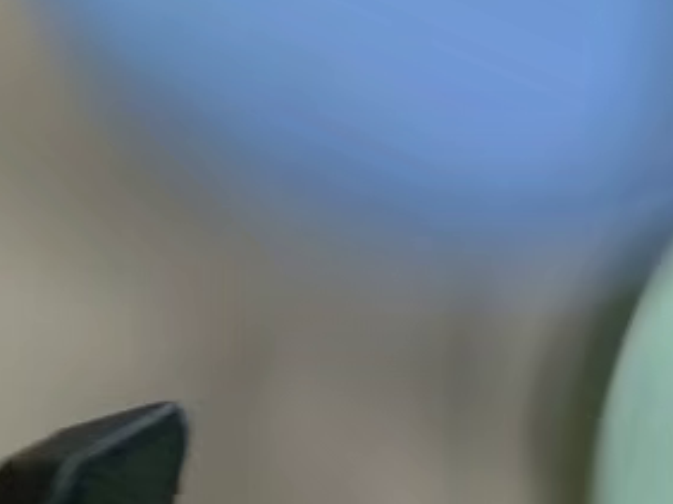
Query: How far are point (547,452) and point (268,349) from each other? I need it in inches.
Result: 2.4
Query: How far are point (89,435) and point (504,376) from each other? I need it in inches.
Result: 5.0
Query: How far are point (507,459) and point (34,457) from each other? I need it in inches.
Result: 5.1
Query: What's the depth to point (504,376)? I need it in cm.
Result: 19.8
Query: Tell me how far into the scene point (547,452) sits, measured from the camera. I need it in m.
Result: 0.192
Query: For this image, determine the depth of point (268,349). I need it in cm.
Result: 18.4
